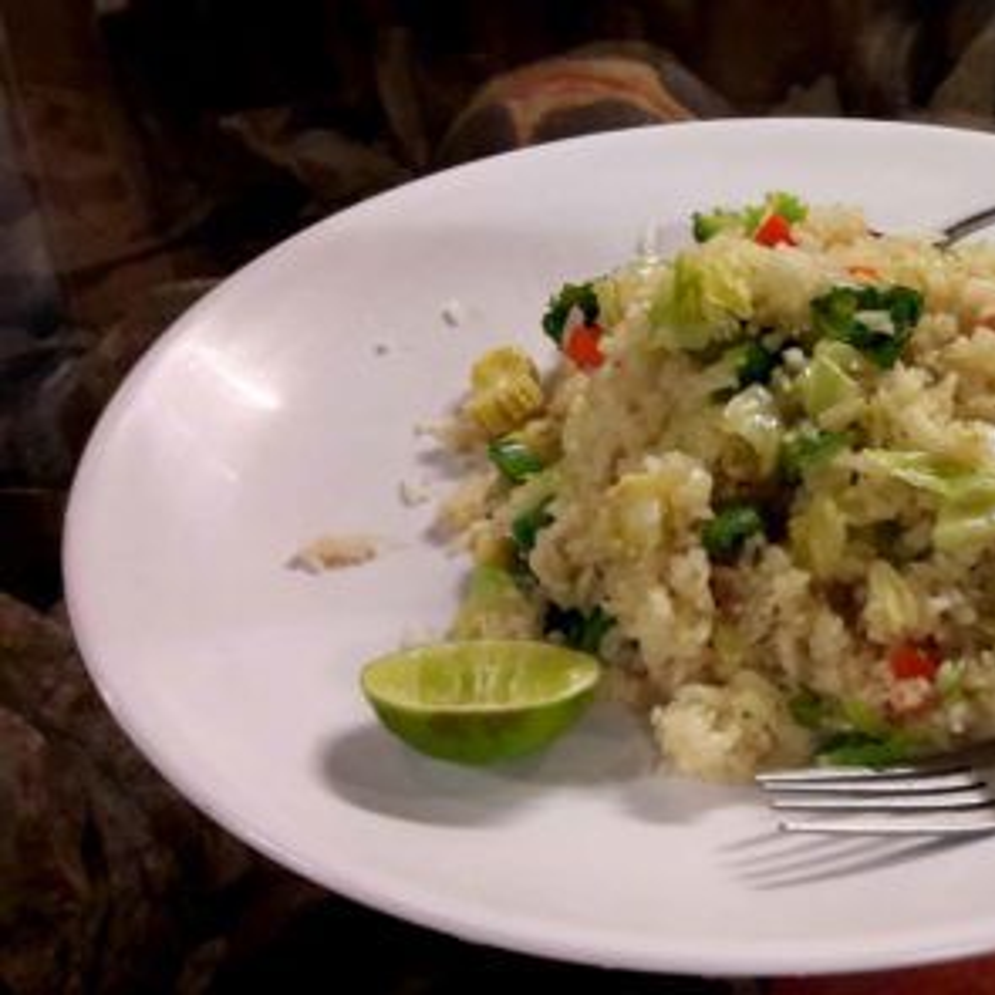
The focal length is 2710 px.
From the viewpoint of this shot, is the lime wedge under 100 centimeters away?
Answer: yes
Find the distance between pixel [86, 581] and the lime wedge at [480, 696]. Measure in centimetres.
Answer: 7.7 centimeters
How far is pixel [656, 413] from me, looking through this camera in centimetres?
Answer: 50.6 centimeters
